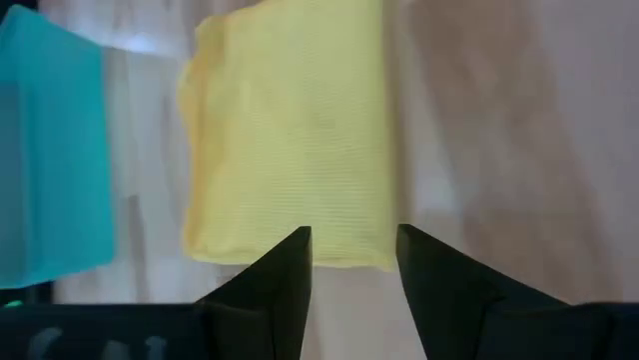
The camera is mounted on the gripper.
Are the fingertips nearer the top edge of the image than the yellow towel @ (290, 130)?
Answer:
No.
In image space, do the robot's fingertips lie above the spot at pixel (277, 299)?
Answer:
Yes.
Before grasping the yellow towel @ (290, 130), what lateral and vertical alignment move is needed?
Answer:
Left: 2.6 cm / up: 2.5 cm.
